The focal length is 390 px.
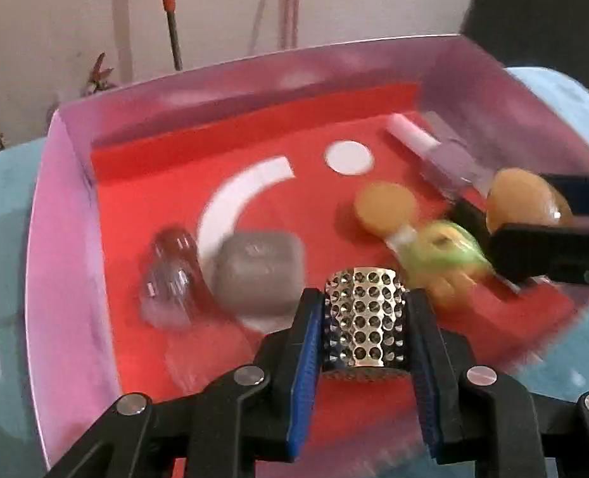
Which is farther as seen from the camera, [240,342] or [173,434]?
[240,342]

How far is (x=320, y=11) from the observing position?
3.592 feet

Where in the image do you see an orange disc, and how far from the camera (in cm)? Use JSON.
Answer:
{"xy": [385, 206], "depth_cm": 22.6}

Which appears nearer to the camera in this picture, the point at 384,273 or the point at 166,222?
the point at 384,273

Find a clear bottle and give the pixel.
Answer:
(168, 279)

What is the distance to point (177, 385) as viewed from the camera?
0.18 m

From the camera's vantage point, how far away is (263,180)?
257 mm

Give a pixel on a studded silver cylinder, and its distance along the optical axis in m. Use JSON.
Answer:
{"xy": [366, 327], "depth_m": 0.103}

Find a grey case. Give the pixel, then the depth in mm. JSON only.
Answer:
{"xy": [257, 270], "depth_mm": 198}

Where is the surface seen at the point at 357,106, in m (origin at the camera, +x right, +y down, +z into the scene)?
(0.045, -0.099, 0.277)

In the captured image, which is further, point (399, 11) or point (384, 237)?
point (399, 11)

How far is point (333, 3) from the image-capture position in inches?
42.42

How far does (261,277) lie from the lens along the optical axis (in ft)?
0.64

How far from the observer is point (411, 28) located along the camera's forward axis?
48.63 inches

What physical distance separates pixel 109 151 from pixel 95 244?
0.06 m

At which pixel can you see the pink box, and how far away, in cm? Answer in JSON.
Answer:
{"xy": [61, 254], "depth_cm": 17.4}

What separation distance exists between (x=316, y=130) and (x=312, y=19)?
1038 millimetres

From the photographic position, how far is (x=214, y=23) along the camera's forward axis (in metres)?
1.02

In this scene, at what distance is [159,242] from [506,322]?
0.20 metres

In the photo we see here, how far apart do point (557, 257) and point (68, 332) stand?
194 millimetres

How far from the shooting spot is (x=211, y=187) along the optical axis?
0.826 feet

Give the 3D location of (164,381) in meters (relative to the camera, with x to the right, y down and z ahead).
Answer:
(-0.066, 0.071, 0.179)

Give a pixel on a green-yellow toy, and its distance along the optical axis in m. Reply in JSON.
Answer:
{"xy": [442, 254], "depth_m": 0.184}
